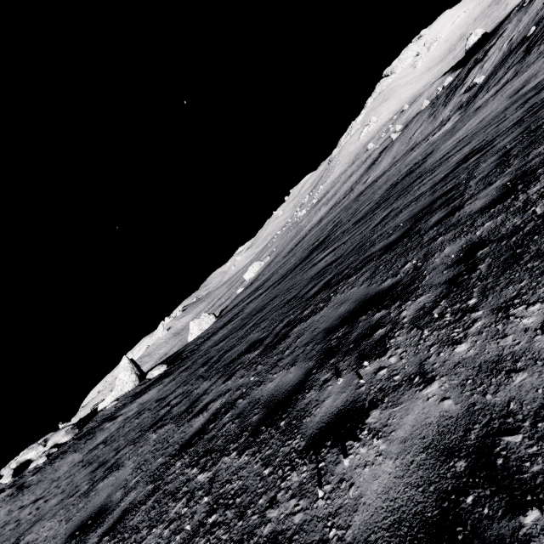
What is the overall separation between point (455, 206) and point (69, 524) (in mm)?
9474

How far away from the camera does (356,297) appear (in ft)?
14.4

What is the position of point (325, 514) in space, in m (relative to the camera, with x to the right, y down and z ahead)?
(0.32, 1.45, 1.62)

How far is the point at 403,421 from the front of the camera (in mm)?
1779

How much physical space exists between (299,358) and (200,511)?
2.05 metres

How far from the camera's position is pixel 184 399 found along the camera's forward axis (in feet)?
24.9

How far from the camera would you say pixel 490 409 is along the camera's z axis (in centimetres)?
145

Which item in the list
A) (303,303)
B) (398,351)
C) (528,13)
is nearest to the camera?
(398,351)

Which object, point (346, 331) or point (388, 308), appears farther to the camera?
point (346, 331)

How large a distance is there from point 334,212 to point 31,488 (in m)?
39.4

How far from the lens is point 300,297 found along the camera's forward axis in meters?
7.94

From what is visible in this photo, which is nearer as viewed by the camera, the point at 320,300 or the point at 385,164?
the point at 320,300

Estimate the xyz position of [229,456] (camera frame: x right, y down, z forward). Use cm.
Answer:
(-47, 207, 304)

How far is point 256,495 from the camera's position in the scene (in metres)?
2.20

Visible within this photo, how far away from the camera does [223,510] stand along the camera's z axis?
7.66 feet

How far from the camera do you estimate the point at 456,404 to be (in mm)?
1612

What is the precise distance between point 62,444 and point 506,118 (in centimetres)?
2595

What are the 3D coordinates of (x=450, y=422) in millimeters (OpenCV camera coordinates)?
(1013, 854, 1540)

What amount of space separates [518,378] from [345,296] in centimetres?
343

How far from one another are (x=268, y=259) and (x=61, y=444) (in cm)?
6200

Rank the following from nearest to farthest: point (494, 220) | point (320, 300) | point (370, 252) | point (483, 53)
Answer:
1. point (494, 220)
2. point (320, 300)
3. point (370, 252)
4. point (483, 53)

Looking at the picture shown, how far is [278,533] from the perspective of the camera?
1.75 m
